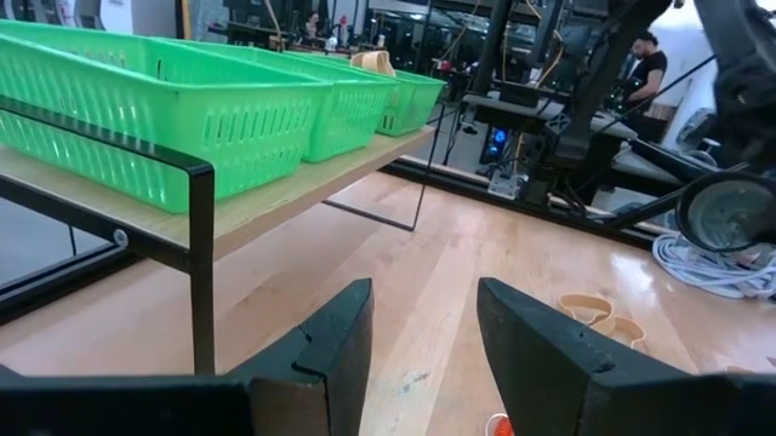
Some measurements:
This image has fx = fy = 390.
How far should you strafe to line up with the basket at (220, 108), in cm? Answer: The horizontal offset in the image from the tool tip to the basket at (220, 108) is 7.8 cm left.
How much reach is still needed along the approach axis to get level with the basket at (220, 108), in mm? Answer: Along the gripper's pointing direction, the basket at (220, 108) lies ahead of the fingertips by 63 mm.
